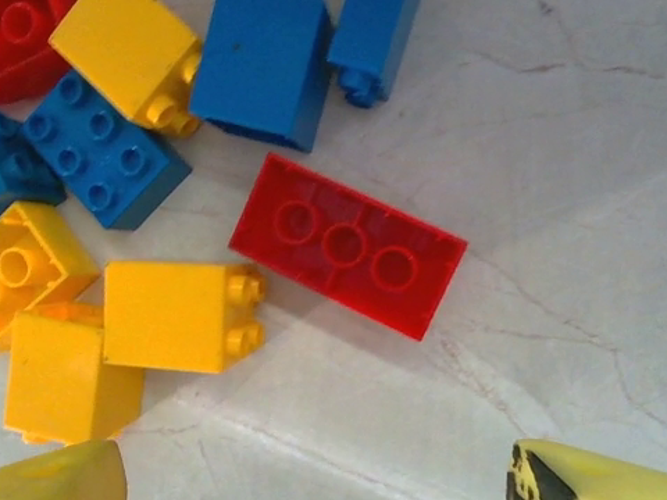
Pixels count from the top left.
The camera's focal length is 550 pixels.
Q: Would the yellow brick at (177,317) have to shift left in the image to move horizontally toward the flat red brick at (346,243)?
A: no
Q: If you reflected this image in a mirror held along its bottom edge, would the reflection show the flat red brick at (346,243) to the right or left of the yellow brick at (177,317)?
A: right
